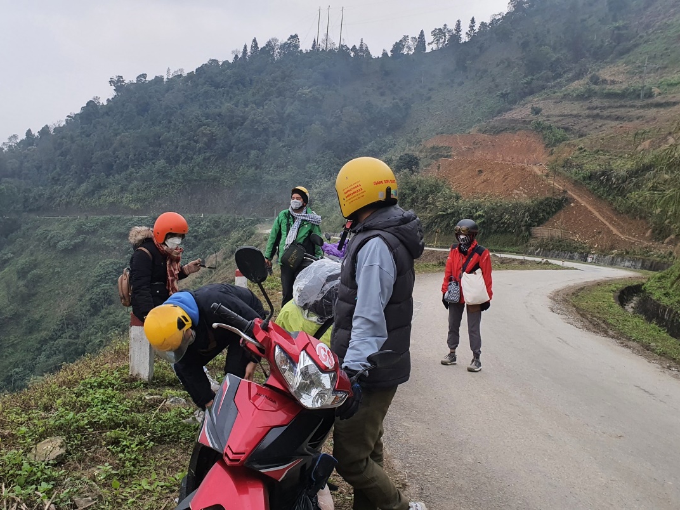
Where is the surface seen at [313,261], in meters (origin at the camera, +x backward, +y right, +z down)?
(-3.94, -0.22, 0.05)

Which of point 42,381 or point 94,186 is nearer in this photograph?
point 42,381

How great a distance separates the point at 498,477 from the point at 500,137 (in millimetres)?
48840

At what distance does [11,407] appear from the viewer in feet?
13.4

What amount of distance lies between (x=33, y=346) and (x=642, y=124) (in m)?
49.3

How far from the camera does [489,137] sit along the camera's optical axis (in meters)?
49.3

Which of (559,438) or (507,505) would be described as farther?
(559,438)

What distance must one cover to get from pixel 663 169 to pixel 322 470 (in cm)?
1465

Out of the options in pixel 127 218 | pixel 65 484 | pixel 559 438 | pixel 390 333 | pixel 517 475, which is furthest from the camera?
pixel 127 218

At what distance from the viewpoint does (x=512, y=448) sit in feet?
13.3

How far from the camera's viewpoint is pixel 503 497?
3.30 m

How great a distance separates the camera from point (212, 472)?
1.85 meters

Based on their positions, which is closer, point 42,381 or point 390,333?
point 390,333

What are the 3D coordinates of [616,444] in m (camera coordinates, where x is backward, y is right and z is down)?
(-4.27, 2.43, 1.67)

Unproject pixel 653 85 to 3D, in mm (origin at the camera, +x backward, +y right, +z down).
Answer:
(-47903, 30907, -16745)

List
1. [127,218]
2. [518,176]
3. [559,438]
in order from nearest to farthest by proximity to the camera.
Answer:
1. [559,438]
2. [518,176]
3. [127,218]

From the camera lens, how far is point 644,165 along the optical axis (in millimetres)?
27781

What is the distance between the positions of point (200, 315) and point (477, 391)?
3.61 metres

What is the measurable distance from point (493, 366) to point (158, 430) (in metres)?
4.36

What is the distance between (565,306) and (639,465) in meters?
8.20

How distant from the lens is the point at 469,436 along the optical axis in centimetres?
425

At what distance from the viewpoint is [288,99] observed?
248ft

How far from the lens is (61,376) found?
5.06 m
